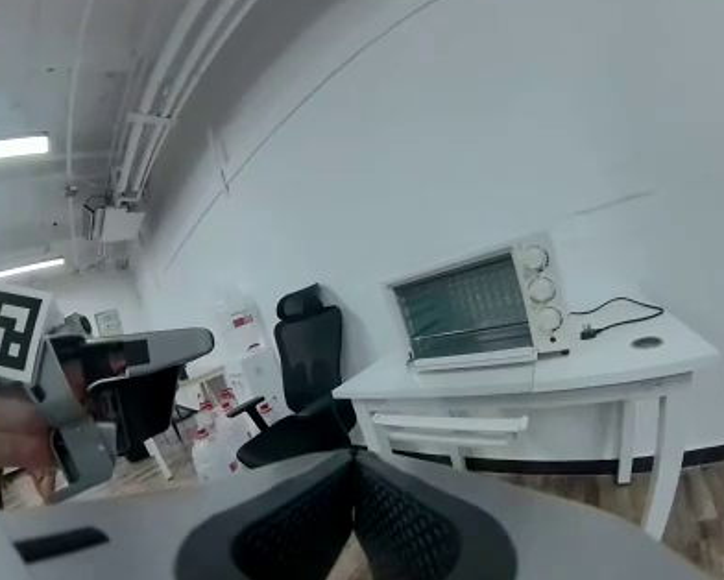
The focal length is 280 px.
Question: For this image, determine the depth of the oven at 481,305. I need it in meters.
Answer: 0.82

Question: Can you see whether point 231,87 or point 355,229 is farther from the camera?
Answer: point 231,87

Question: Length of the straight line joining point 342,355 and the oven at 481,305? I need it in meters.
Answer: 0.94

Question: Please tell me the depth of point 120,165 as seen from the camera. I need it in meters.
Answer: 2.32

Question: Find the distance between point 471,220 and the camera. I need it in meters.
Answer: 1.04

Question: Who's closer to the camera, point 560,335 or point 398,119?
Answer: point 560,335

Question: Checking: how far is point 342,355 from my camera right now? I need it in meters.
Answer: 1.56

